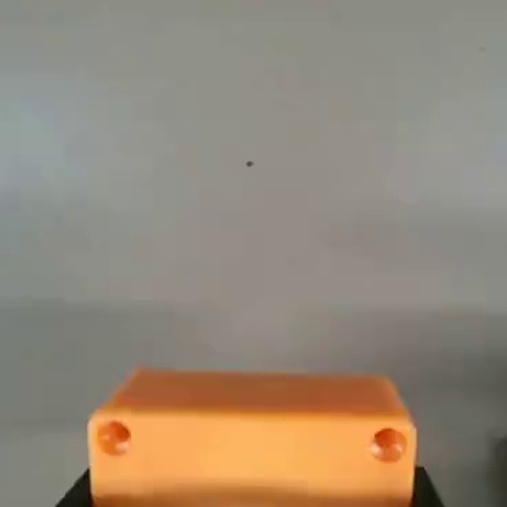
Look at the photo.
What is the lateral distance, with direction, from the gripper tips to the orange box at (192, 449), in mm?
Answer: 13mm to the left
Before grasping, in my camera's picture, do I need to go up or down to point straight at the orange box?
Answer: Up
